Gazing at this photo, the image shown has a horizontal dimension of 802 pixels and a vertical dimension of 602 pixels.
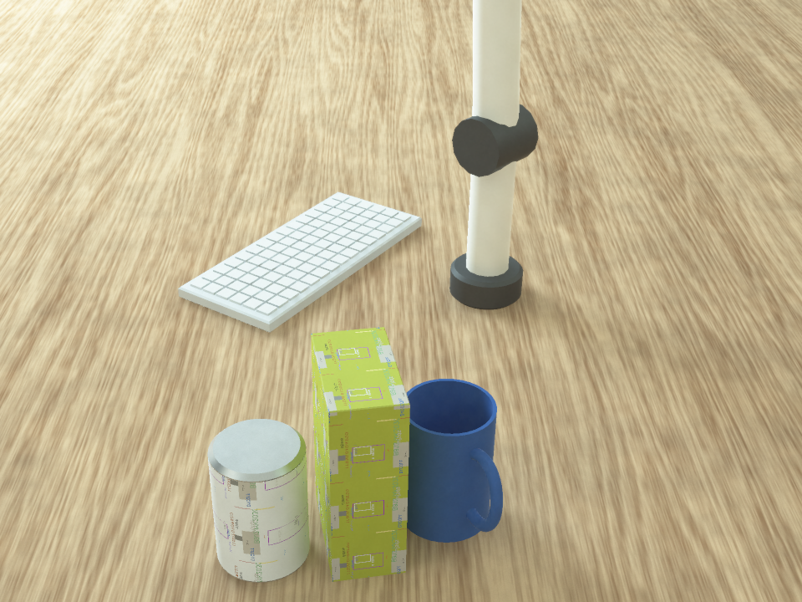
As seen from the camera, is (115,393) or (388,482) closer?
(388,482)

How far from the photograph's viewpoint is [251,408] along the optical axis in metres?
1.049

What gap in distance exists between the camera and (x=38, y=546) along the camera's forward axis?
0.887m

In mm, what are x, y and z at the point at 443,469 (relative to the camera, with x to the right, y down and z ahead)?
(33, 132, 858)

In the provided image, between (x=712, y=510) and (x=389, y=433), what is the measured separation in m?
0.321

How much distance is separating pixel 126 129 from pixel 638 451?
97.2 cm

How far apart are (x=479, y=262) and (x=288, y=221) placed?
279 mm

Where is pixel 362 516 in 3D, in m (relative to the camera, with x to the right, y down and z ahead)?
(-0.029, 0.163, 0.828)

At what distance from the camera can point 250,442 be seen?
83.0 cm

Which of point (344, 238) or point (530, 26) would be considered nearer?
point (344, 238)

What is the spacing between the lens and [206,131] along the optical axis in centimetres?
163.0

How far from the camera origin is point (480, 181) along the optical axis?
115.0 centimetres

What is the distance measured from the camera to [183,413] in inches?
40.97

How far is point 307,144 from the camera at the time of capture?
159.6 cm

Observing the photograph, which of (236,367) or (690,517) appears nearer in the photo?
(690,517)

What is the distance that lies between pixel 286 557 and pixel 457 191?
731 millimetres

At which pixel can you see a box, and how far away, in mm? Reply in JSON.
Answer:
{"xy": [360, 452], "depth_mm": 796}

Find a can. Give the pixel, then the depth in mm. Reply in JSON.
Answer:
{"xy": [260, 499], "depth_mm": 808}

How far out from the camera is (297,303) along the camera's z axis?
3.906ft
